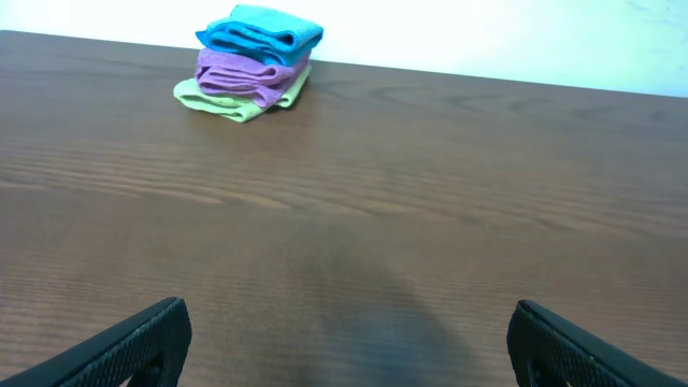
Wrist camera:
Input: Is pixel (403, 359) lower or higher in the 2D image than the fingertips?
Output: In the 2D image, pixel (403, 359) appears lower than the fingertips.
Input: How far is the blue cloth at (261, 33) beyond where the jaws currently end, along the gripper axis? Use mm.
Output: About 370 mm, forward only.
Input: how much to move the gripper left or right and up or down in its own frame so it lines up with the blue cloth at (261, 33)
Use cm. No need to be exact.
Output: It's 10 cm left and 6 cm up.
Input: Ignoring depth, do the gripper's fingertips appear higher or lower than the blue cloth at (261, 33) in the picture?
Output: In the picture, the gripper's fingertips appear lower than the blue cloth at (261, 33).
